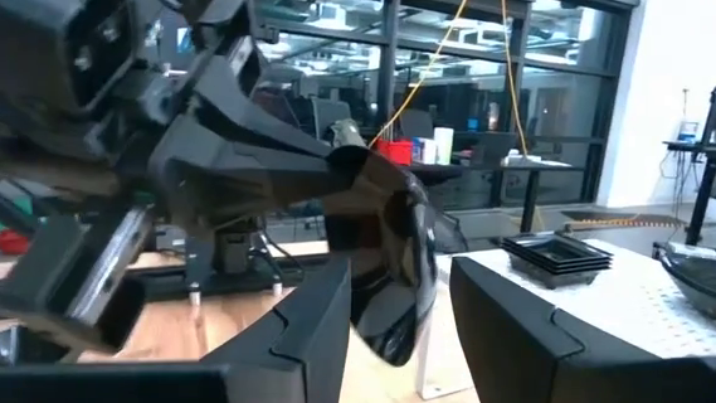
the held plate @ (385, 271) depth	0.17 m
camera depth of point (222, 3)	0.21 m
point (358, 153) z distance from camera	0.18 m
further back: point (622, 85) or point (125, 358)	point (622, 85)
